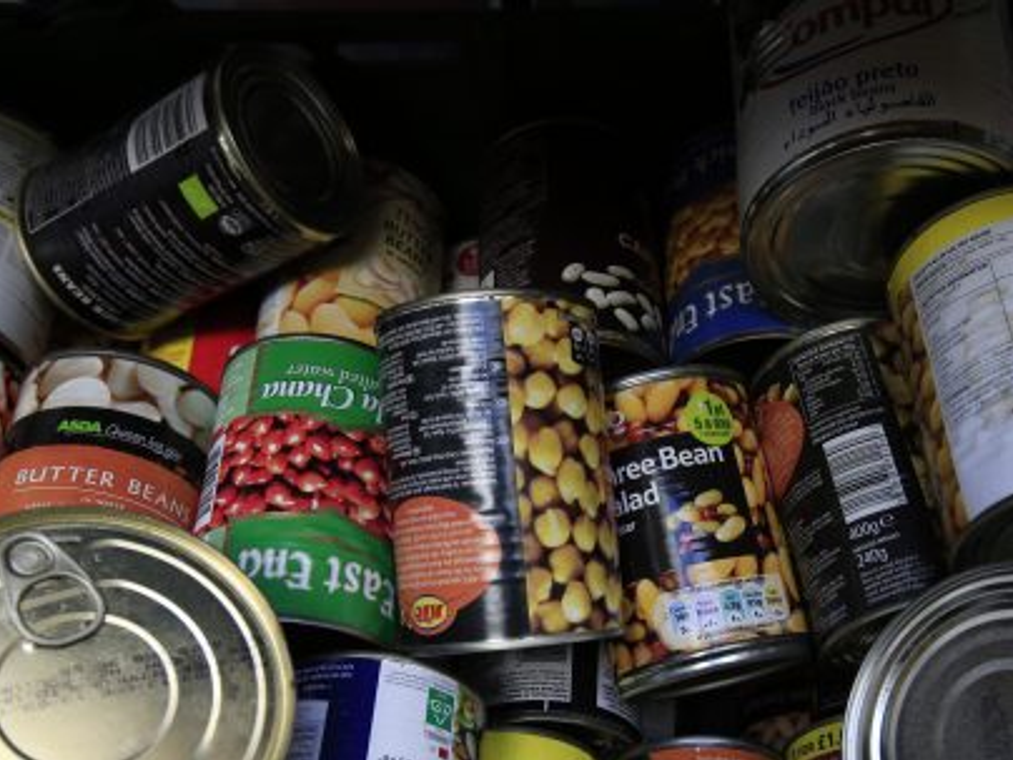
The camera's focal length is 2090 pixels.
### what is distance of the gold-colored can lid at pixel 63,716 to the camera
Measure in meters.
0.508

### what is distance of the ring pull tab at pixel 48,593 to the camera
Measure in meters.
0.519

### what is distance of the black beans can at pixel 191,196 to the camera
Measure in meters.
0.640

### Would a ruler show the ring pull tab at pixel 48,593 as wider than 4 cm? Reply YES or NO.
NO

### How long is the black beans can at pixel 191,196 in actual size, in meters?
0.106

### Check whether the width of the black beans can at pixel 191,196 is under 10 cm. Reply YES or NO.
YES

